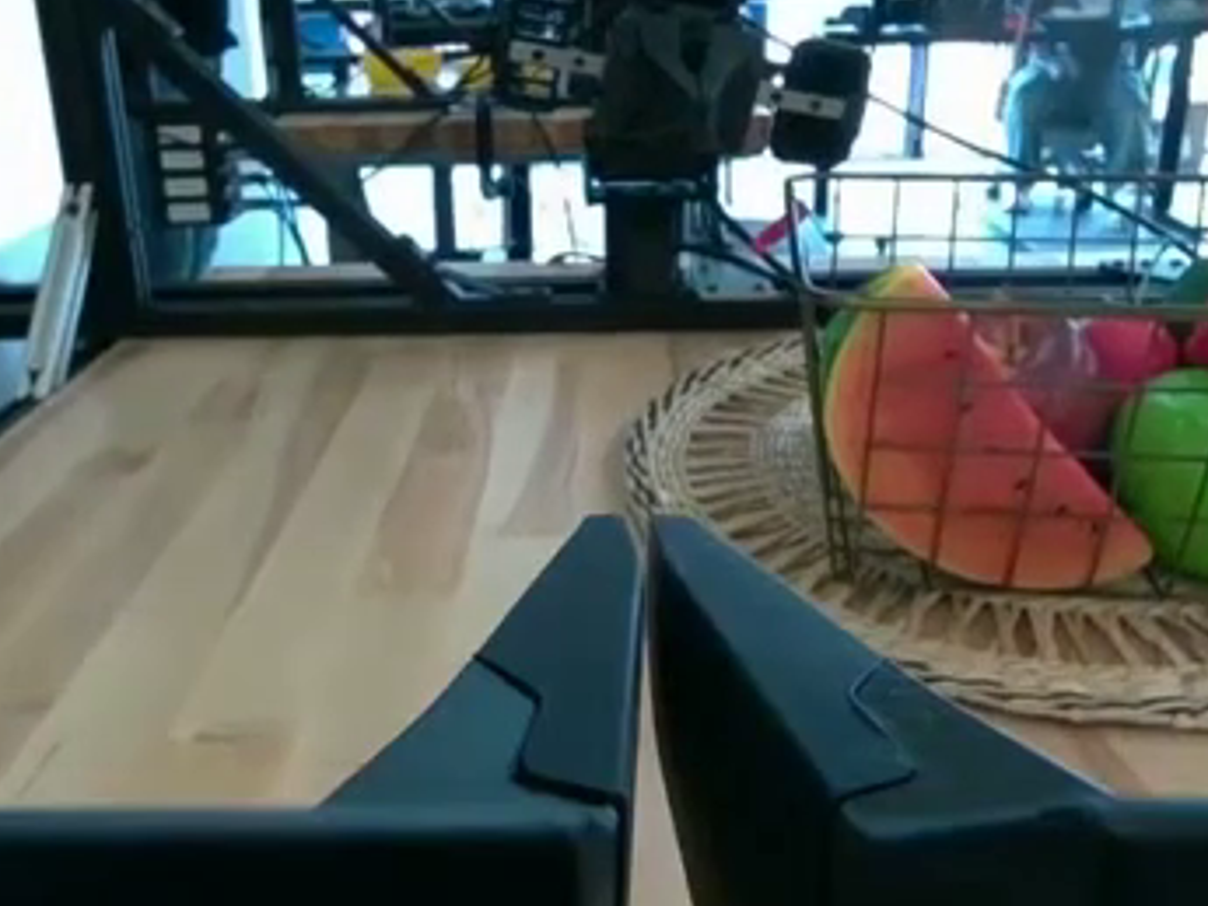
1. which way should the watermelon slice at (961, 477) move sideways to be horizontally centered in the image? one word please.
left
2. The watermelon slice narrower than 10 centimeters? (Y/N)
Y
